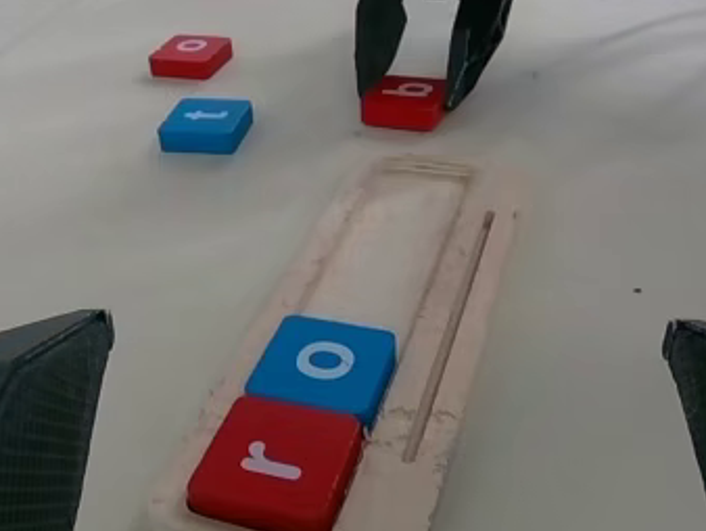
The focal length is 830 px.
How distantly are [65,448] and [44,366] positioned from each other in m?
0.011

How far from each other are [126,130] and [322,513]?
0.729ft

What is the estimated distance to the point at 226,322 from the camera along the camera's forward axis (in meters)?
0.231

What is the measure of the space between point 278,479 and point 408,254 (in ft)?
0.331

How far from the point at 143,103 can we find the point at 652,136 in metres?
0.213

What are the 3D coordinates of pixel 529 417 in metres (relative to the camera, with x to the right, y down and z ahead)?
(0.042, 0.037, 0.197)

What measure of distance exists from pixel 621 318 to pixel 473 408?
0.055 metres

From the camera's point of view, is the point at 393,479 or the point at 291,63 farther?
the point at 291,63

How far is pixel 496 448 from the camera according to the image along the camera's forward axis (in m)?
0.190

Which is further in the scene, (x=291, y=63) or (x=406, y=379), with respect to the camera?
(x=291, y=63)

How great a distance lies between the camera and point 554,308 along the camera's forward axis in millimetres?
230

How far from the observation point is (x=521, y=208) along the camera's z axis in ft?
0.902

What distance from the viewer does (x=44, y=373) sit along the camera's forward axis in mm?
77

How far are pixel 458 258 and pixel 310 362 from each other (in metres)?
0.069

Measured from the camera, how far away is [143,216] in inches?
11.12

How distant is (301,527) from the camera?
16.5 cm

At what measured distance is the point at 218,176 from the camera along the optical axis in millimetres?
303

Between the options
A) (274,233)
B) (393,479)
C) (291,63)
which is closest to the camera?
(393,479)

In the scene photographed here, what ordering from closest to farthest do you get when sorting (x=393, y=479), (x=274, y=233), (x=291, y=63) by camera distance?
(x=393, y=479), (x=274, y=233), (x=291, y=63)

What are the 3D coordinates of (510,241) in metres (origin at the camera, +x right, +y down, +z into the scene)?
(0.049, -0.007, 0.259)

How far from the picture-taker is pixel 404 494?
177 mm

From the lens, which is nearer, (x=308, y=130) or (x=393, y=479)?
(x=393, y=479)

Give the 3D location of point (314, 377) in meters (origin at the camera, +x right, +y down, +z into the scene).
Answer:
(-0.009, 0.027, 0.199)
